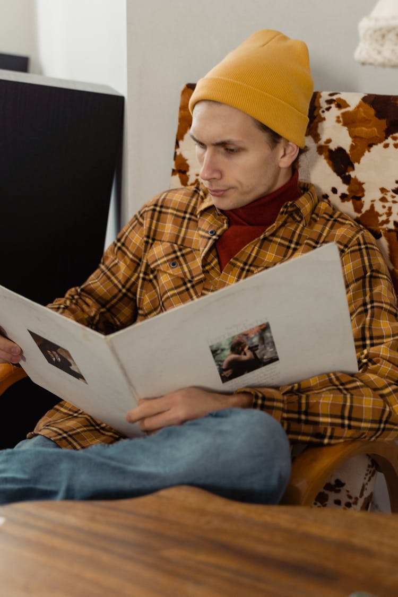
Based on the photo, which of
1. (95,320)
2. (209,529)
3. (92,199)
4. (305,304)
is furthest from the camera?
(92,199)

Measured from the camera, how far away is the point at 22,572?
55 cm

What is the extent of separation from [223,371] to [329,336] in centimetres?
17

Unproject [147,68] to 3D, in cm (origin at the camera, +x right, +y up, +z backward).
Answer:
(-13, 59, -154)

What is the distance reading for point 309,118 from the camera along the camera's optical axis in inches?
53.9

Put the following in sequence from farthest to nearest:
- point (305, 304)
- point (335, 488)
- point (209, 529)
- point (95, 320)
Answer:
point (95, 320)
point (335, 488)
point (305, 304)
point (209, 529)

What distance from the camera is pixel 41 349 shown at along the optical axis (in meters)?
1.05

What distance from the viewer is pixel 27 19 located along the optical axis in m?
2.88

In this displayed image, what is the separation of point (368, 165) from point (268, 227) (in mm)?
270

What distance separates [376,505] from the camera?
160 centimetres

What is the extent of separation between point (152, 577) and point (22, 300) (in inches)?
20.8

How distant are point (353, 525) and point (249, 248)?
29.3 inches

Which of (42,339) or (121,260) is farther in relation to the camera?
(121,260)

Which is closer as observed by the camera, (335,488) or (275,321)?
(275,321)

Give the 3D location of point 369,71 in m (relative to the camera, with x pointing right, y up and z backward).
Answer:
(0.40, 0.54, -1.43)

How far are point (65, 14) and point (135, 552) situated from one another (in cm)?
207

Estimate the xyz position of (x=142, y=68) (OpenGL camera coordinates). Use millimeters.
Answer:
(-144, 585, -1537)

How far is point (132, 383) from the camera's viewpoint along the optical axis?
0.93m

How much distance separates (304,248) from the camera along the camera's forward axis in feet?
4.17

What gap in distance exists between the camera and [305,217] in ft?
4.21

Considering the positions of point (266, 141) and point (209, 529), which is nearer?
point (209, 529)

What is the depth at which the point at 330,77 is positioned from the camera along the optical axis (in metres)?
1.47

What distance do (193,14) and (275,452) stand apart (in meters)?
1.16
